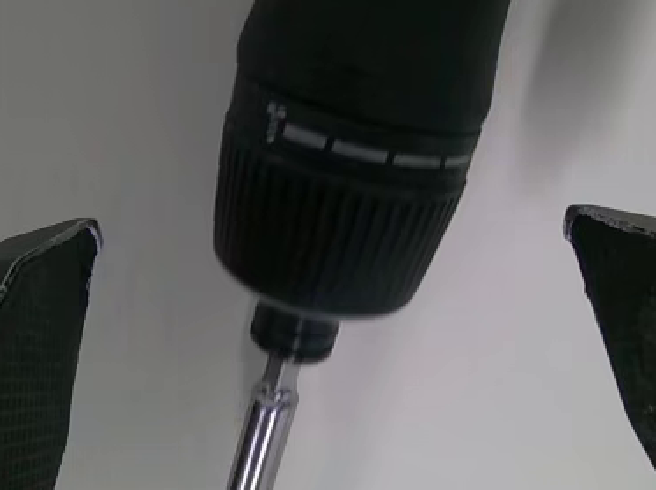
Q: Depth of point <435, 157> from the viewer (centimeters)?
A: 10.3
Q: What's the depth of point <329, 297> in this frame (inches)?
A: 4.5
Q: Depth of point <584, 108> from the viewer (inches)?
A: 5.2
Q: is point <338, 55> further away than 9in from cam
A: no
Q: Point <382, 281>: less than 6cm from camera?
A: no
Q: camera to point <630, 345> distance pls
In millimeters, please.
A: 90
